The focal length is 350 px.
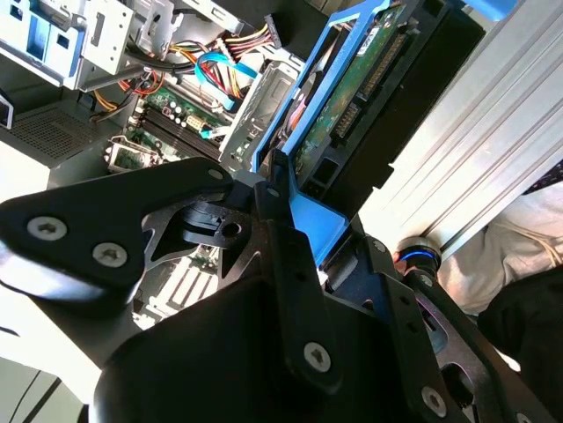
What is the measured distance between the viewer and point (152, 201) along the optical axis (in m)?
0.09

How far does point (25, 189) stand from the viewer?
40.8 centimetres

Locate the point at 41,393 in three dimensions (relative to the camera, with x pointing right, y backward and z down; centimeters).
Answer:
(-90.5, -130.6, 69.5)

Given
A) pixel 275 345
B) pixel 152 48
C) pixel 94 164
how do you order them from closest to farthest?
pixel 275 345 < pixel 152 48 < pixel 94 164

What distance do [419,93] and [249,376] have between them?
0.10 m

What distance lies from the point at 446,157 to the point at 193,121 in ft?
1.14

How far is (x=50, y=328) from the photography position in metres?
0.06

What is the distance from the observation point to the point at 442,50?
0.11 meters

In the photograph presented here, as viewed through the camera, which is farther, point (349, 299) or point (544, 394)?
point (544, 394)

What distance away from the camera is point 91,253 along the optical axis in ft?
0.22

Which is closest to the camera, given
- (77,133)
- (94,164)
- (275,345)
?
(275,345)

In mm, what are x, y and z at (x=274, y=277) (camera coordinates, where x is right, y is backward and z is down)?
(-1, -80, 15)

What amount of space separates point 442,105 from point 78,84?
41.3 centimetres

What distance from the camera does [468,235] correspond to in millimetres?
517

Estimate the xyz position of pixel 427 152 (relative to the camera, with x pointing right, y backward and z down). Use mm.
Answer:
(199, -468, -78)

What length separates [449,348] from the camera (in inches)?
4.02

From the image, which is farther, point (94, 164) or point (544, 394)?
point (544, 394)

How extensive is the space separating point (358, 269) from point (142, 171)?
0.08m

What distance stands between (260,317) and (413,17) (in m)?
0.10

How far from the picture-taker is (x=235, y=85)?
395 mm

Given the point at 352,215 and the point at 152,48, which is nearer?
the point at 352,215

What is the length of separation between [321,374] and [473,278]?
2.649 ft

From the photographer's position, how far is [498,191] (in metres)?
0.47
